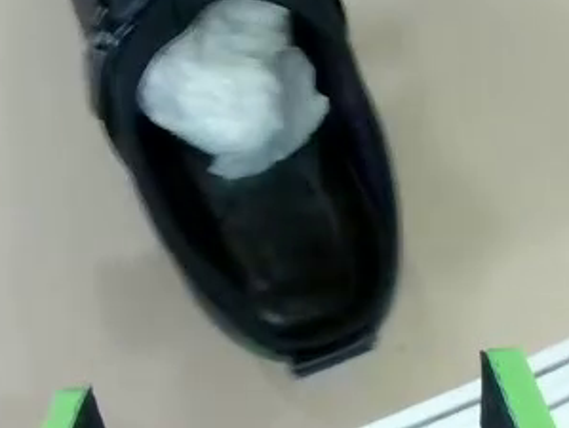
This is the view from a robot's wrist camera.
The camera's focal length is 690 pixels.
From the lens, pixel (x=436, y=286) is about 29 centimeters away.
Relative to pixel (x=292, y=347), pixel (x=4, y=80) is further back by 6 centimeters.
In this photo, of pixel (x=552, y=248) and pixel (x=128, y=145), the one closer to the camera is pixel (x=128, y=145).
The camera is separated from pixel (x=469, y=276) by 29 centimeters.
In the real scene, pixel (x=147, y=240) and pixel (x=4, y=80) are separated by 9 centimeters, point to point.
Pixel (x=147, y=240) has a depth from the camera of 28 centimeters.
